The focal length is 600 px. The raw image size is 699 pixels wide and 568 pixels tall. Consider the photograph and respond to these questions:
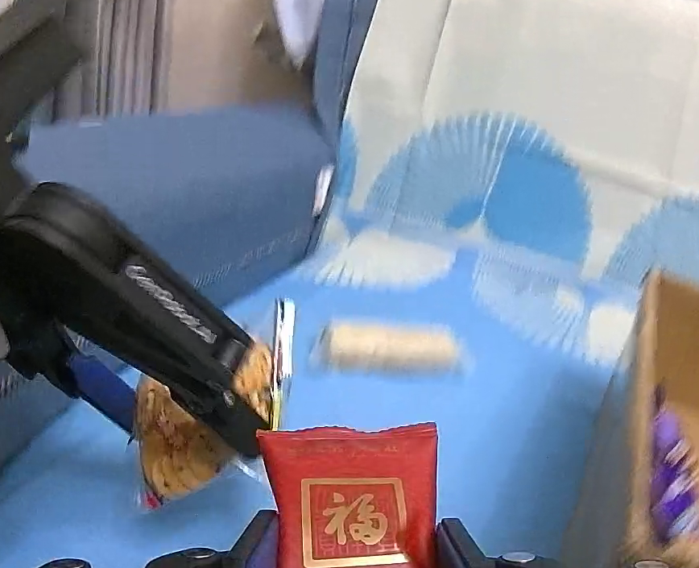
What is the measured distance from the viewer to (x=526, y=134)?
69.6 centimetres

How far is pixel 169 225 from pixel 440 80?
0.419 metres

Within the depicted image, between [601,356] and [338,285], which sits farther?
[338,285]

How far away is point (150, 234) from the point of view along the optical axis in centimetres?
44.5

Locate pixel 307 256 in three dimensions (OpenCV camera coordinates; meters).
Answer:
(-0.051, -0.034, 0.731)

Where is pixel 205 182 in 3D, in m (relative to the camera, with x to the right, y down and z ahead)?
(-0.125, -0.091, 0.514)

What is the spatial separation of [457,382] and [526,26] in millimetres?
472

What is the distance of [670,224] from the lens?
2.119ft

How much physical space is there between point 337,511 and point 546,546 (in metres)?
0.247

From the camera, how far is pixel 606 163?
0.666 m

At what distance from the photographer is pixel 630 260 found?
0.666 metres

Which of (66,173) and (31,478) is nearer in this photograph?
(31,478)

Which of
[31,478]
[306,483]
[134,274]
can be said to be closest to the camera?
[306,483]

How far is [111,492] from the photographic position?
31.4 cm

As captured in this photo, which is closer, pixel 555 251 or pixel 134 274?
pixel 134 274

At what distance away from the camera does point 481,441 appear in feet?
1.370

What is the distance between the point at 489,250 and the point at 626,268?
171mm

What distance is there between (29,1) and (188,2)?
1002 millimetres

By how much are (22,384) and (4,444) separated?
39mm

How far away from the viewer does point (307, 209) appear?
2.310 feet

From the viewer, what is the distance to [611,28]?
650 millimetres

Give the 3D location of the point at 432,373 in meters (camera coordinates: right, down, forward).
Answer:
(0.070, 0.074, 0.497)

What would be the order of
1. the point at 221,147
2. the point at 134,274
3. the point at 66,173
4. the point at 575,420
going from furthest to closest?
the point at 221,147 → the point at 575,420 → the point at 66,173 → the point at 134,274
